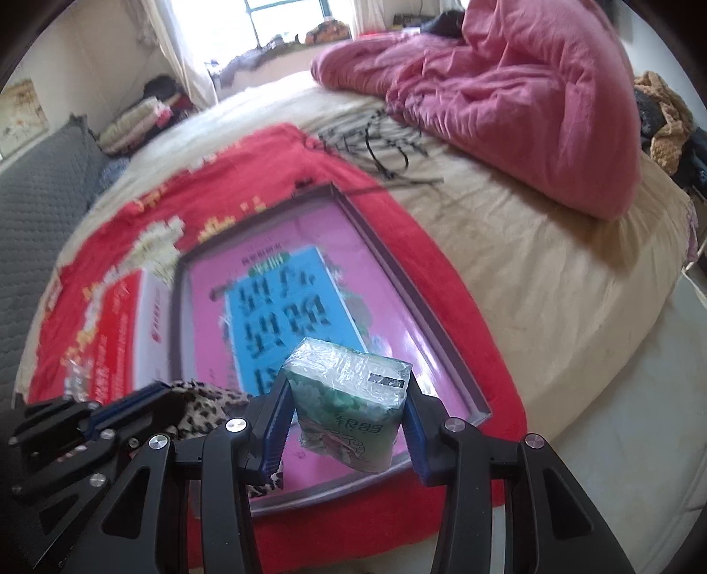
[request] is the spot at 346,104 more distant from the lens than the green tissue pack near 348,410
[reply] Yep
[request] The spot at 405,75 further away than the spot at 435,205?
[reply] Yep
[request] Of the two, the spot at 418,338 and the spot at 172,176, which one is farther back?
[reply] Between the spot at 418,338 and the spot at 172,176, the object deeper in the scene is the spot at 172,176.
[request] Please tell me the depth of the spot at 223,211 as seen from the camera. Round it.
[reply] The spot at 223,211 has a depth from the camera of 0.39 m.
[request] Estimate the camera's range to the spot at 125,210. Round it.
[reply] The estimated depth of the spot at 125,210 from the camera is 0.49 m.
